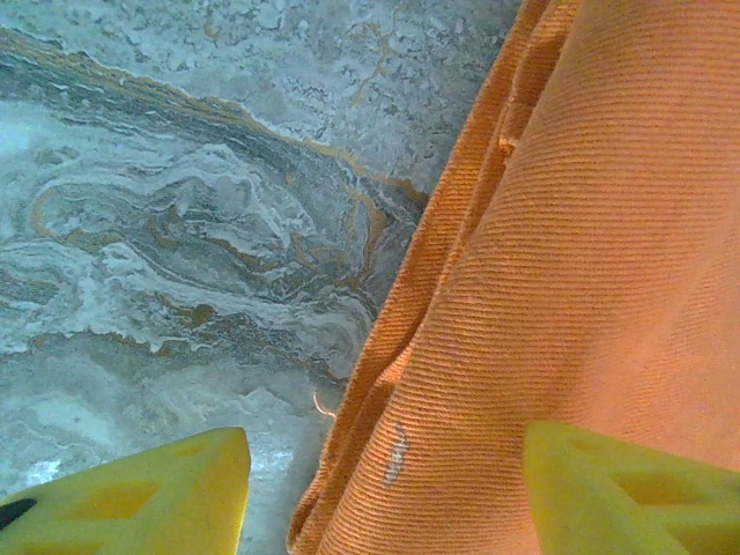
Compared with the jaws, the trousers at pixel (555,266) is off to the right.
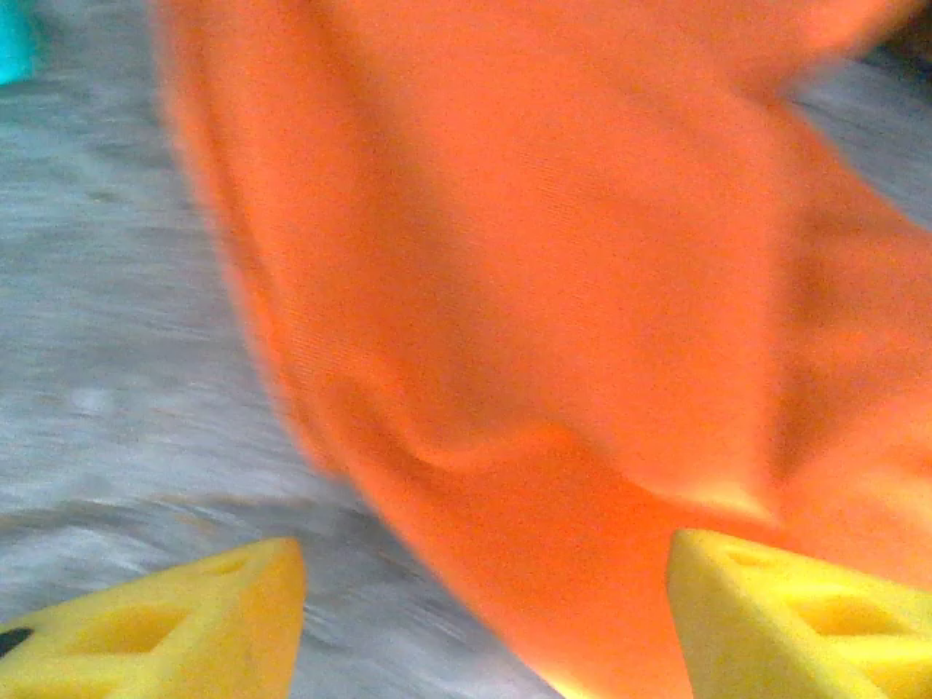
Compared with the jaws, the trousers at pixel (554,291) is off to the right.
